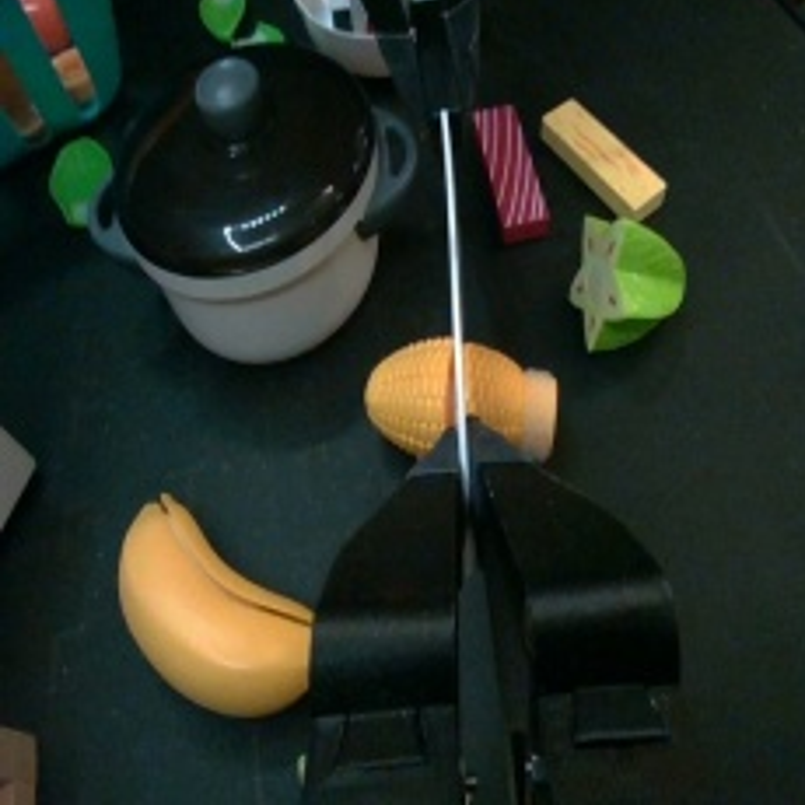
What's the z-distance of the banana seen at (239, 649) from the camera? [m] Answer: 0.167 m
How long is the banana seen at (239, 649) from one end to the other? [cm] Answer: 6.9 cm
